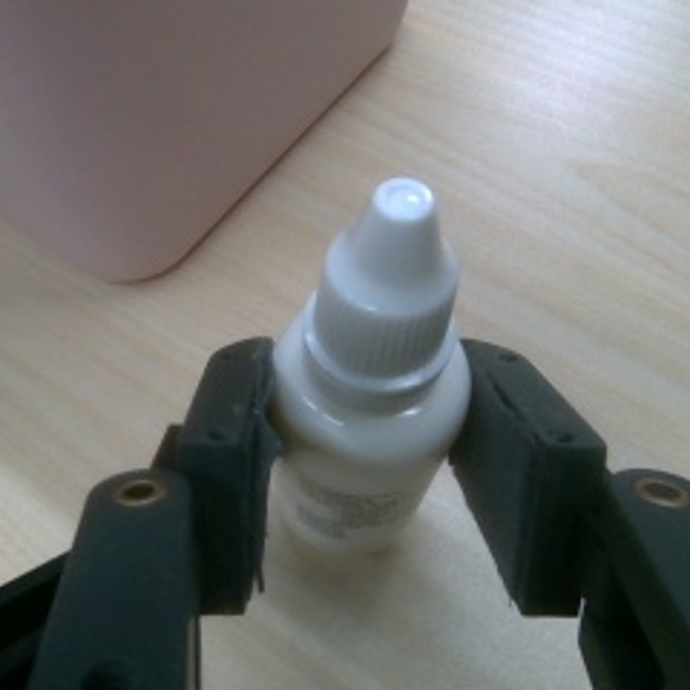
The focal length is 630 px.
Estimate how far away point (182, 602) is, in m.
0.054
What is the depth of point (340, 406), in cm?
8.1
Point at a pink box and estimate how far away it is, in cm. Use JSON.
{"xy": [84, 99], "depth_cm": 12.0}
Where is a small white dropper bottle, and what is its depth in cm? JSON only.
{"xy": [372, 389], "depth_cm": 7.7}
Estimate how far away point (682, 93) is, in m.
0.200
